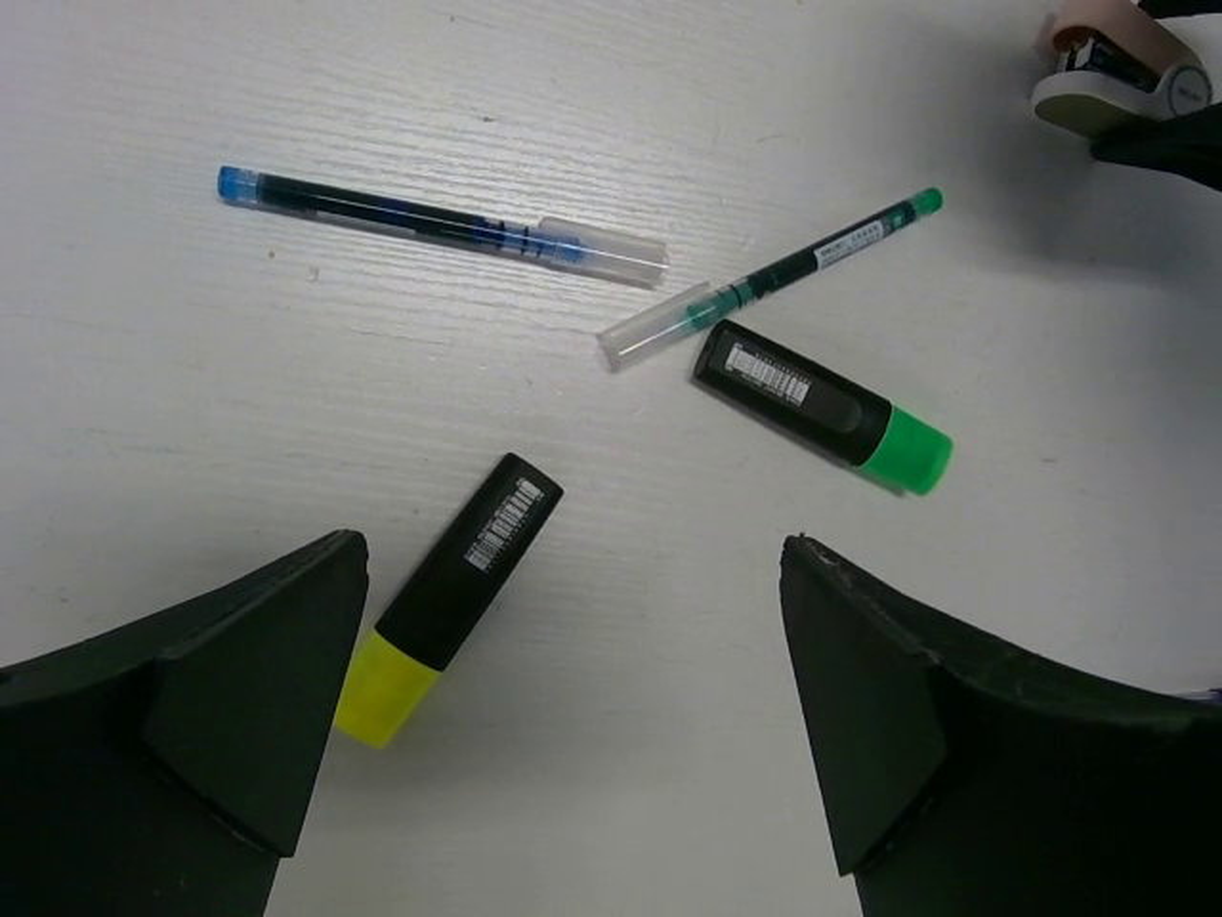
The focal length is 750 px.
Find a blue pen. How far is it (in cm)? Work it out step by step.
Position in the image: (566, 247)
Opposite edges: (218, 174), (665, 266)
Span in pixels = sqrt((665 - 218)^2 + (266 - 174)^2) = 456 px
Actual span ≈ 14.1 cm
Depth = focal length * actual span / span in pixels = 750 * 14.1 / 456 = 23.2 cm
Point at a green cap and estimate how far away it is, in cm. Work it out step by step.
Position in the image: (909, 459)
Opposite edges: (894, 485), (925, 424)
Span in pixels = sqrt((925 - 894)^2 + (485 - 424)^2) = 68 px
Actual span ≈ 2.6 cm
Depth = focal length * actual span / span in pixels = 750 * 2.6 / 68 = 28.7 cm
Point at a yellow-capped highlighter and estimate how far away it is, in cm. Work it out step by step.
Position in the image: (409, 648)
Opposite edges: (348, 732), (537, 471)
Span in pixels = sqrt((537 - 348)^2 + (732 - 471)^2) = 322 px
Actual span ≈ 10.4 cm
Depth = focal length * actual span / span in pixels = 750 * 10.4 / 322 = 24.2 cm
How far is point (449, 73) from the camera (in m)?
0.236
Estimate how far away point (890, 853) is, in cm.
9.3
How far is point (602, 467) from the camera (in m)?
0.266
